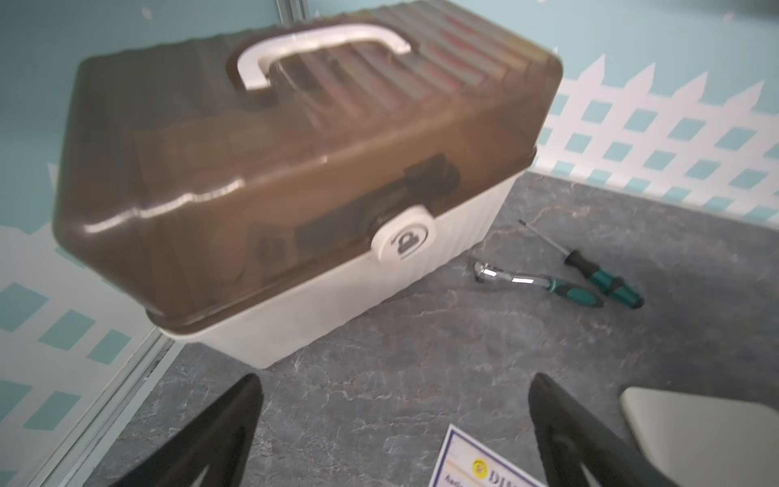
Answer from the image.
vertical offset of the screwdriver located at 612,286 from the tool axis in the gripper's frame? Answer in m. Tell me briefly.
The gripper should go 0.105m down.
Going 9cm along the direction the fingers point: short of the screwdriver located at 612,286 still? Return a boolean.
True
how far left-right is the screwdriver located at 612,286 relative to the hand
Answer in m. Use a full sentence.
The TCP must translate sideways to align with the screwdriver located at 612,286, by 0.257m to the right.
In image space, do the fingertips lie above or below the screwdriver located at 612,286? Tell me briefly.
The fingertips appear below the screwdriver located at 612,286 in the frame.
